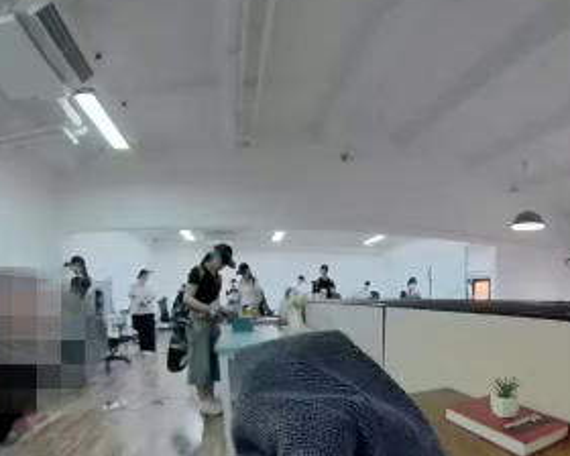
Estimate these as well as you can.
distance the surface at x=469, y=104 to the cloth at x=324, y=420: 4.52 meters
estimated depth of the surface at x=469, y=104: 3.60 meters
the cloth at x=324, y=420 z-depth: 0.09 meters
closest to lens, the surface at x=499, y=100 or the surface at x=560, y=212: the surface at x=499, y=100
